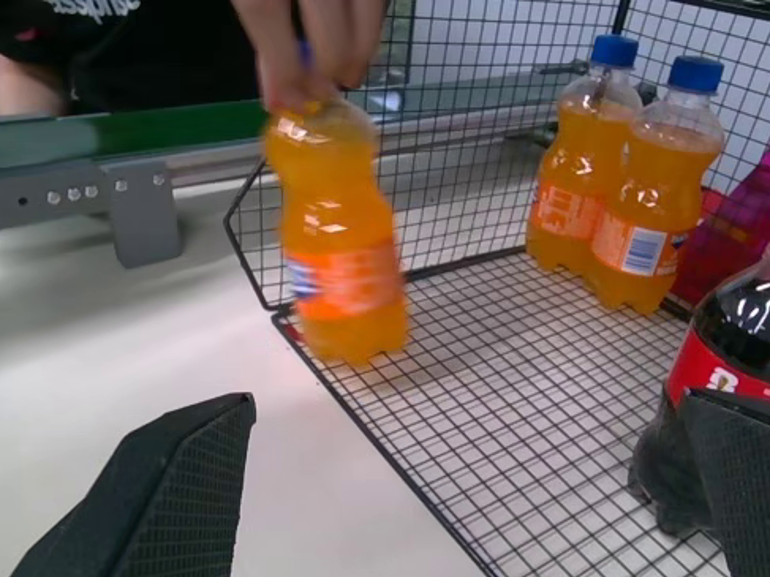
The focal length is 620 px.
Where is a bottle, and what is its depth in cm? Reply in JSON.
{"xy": [337, 252], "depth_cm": 29.9}
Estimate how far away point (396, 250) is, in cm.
31.8
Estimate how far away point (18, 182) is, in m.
0.353
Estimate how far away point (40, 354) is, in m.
0.345
